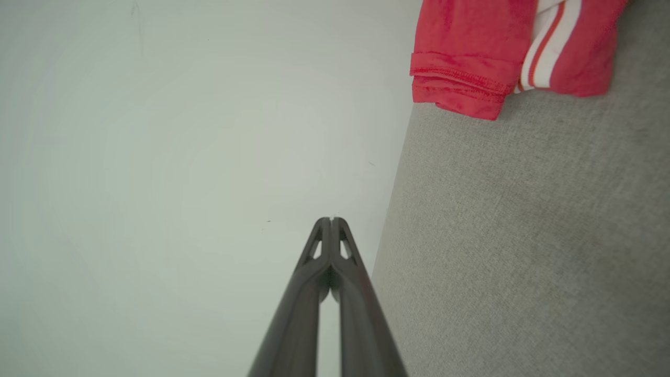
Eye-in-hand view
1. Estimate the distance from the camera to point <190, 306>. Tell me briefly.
Point <190, 306> appears at a camera distance of 492 millimetres.
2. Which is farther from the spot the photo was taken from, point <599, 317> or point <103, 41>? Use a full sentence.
Comparing point <103, 41> and point <599, 317>, the more distant object is point <103, 41>.
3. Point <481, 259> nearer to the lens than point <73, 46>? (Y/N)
Y
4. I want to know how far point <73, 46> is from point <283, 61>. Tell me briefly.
The straight-line distance between point <73, 46> and point <283, 61> is 356 millimetres.
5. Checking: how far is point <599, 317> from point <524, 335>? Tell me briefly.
The 3D distance between point <599, 317> and point <524, 335> comes to 50 millimetres.
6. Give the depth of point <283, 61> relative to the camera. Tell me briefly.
The camera's distance to point <283, 61> comes out to 400 millimetres.
